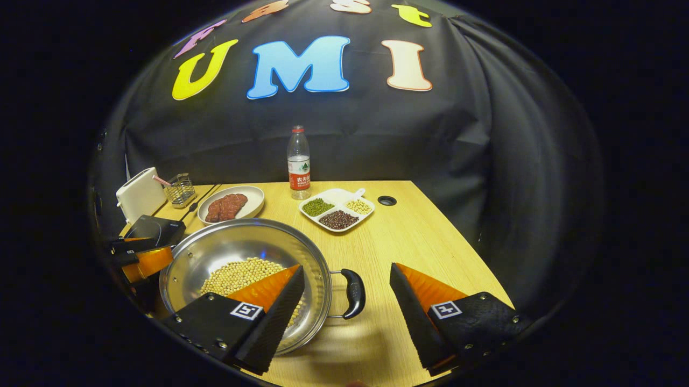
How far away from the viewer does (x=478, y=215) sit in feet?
1.821

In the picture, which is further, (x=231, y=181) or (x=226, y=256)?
(x=231, y=181)

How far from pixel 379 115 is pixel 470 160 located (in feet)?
1.276

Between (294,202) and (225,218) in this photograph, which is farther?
(294,202)

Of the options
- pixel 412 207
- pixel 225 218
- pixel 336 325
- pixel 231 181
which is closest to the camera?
pixel 336 325

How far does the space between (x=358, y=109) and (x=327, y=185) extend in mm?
296

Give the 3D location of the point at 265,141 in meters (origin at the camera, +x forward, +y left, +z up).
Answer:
(0.502, 0.268, 0.212)

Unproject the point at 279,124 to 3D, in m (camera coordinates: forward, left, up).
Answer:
(0.480, 0.212, 0.265)

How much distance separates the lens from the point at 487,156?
1.536 ft

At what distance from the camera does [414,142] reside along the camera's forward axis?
519mm

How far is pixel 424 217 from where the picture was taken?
1.329 feet

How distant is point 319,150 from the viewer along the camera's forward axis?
0.531 metres

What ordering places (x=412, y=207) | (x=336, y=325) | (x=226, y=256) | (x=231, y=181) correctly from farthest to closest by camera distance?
(x=231, y=181) > (x=412, y=207) > (x=226, y=256) > (x=336, y=325)

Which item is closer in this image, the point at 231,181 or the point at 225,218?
the point at 225,218

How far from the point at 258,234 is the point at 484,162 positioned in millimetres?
745

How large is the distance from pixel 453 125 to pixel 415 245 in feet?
1.602

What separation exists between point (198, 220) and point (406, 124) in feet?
2.312

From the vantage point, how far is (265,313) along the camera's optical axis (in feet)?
0.218

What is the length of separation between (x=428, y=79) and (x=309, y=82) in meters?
0.396

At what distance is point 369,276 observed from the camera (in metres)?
0.258

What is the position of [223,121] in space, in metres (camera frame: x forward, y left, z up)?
(0.437, 0.433, 0.307)

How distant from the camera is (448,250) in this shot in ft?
0.977

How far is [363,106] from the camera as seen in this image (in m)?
0.465
